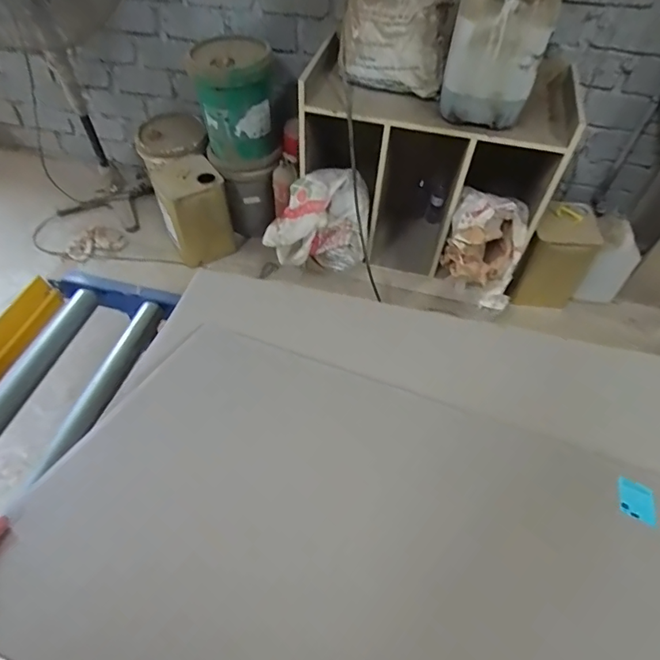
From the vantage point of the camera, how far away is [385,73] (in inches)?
56.34

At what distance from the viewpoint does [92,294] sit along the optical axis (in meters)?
1.140

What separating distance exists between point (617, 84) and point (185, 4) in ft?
5.211

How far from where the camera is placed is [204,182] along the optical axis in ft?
5.914

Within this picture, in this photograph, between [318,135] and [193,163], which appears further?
[193,163]

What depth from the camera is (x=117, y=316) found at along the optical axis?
5.031ft

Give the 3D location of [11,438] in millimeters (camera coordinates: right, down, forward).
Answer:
(-990, 337, 1428)

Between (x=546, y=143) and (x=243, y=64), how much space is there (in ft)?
3.427

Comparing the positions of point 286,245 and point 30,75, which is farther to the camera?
point 30,75

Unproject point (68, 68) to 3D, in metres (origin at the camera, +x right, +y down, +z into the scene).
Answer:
(-0.990, -0.988, 1.739)

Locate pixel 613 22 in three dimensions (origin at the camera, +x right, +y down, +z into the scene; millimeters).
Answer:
(929, -1008, 1508)

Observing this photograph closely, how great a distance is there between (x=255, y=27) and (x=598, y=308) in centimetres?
177.1

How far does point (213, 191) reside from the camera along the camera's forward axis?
181.6cm

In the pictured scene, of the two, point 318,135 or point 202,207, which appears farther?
point 202,207

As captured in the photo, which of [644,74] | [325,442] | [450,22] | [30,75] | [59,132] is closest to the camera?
[325,442]

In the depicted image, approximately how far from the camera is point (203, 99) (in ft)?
5.477

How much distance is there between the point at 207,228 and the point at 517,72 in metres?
1.282

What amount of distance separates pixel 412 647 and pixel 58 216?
7.682ft

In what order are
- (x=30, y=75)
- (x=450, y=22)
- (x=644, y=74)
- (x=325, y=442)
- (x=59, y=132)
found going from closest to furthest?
1. (x=325, y=442)
2. (x=450, y=22)
3. (x=644, y=74)
4. (x=30, y=75)
5. (x=59, y=132)

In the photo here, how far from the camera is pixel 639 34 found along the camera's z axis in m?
1.510

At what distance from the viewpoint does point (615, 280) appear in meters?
1.834

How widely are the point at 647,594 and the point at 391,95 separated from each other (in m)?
1.454

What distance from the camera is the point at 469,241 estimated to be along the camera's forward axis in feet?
4.955
